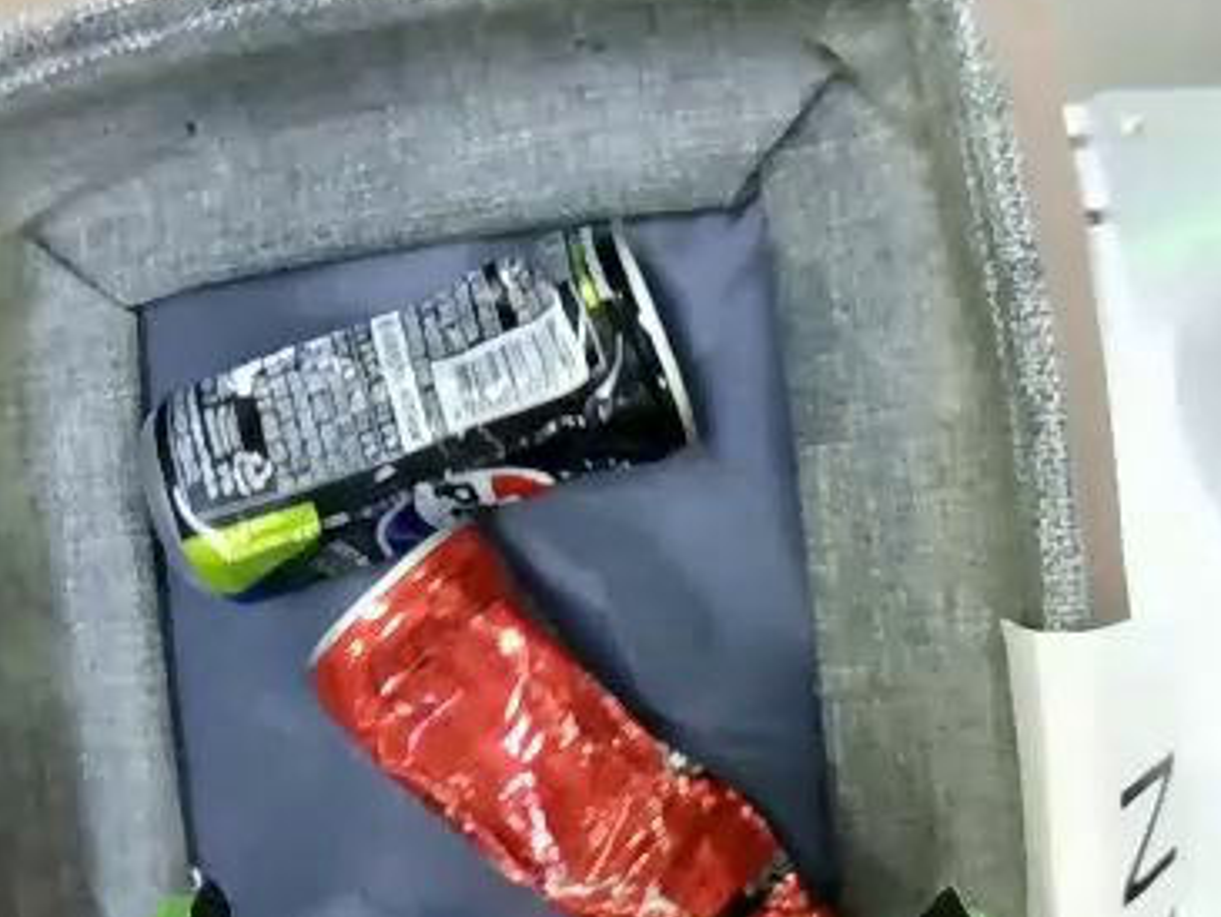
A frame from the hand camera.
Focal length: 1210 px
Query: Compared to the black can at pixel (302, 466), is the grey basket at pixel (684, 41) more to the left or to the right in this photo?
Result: Right
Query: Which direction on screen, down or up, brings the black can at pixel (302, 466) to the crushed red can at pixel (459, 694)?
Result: Down
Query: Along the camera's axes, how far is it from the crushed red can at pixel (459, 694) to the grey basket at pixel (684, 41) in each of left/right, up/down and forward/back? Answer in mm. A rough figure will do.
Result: Right: 46 mm, up: 135 mm and back: 17 mm
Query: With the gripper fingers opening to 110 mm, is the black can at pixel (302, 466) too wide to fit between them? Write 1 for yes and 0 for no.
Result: 0
